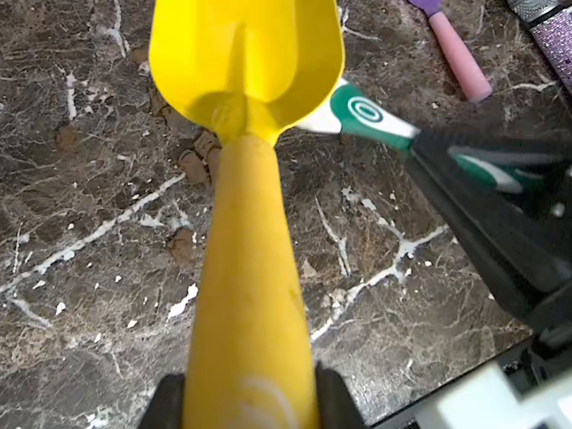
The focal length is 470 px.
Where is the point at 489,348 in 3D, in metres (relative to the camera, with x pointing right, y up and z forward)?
(0.187, -0.111, 0.494)

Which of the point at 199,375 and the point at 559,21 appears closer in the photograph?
the point at 199,375

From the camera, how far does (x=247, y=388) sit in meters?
0.079

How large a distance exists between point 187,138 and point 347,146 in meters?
0.159

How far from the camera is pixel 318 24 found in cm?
17.1

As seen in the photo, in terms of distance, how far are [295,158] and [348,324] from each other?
14.4 cm

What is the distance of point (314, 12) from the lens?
174 mm

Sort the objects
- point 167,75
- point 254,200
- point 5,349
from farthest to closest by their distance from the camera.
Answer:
point 5,349 → point 167,75 → point 254,200

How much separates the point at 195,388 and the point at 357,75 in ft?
1.470

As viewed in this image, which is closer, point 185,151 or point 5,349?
point 5,349

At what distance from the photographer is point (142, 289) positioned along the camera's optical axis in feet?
1.255

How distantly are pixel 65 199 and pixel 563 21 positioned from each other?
567 mm

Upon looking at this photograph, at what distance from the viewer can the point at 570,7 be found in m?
0.599

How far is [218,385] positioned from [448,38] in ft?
1.717

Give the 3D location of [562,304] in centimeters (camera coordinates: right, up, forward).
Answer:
(10.8, -3.1, 21.0)

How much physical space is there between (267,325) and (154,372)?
0.320 m

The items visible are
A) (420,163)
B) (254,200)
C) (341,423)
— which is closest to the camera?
(341,423)

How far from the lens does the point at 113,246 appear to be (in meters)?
0.378

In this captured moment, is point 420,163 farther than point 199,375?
Yes

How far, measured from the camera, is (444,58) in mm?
536

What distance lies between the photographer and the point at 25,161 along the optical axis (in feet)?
1.183

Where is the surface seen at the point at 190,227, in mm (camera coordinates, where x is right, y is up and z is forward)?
(-82, -8, 404)

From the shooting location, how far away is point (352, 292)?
0.450 metres
